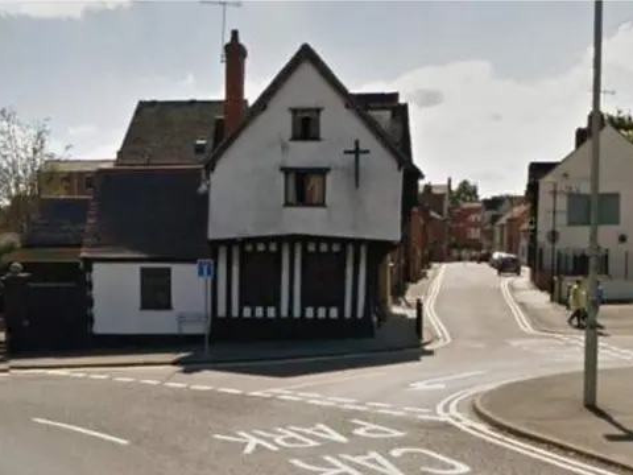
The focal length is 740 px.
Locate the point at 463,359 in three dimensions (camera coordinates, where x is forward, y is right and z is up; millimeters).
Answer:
(21108, 4177, -3469)

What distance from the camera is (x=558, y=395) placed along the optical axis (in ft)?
48.6

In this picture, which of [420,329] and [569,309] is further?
[569,309]

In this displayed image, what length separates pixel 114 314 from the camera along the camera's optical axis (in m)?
25.1

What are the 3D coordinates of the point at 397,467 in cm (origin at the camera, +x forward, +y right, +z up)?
(1011, 111, -314)

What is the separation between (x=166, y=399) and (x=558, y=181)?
33.5 m

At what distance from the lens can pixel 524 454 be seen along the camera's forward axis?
425 inches

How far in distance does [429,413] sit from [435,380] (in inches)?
151

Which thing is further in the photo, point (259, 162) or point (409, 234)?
point (409, 234)

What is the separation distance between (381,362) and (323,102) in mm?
9574

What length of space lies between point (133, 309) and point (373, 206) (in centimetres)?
898

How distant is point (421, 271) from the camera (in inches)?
2318

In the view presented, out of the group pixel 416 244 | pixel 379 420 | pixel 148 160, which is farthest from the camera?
pixel 416 244

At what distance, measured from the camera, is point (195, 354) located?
876 inches

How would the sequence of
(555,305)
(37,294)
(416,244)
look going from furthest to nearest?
(416,244) > (555,305) > (37,294)

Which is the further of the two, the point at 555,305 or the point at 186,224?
the point at 555,305

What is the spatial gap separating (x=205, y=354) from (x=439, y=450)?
1223 centimetres

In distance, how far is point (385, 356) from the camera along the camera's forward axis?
21.8 metres

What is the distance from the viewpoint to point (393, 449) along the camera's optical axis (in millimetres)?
11116

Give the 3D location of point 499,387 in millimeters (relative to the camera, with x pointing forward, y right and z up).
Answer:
(16034, 3935, -3228)

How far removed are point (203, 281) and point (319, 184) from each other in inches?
206

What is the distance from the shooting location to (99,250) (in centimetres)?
2526

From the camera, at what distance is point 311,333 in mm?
25228
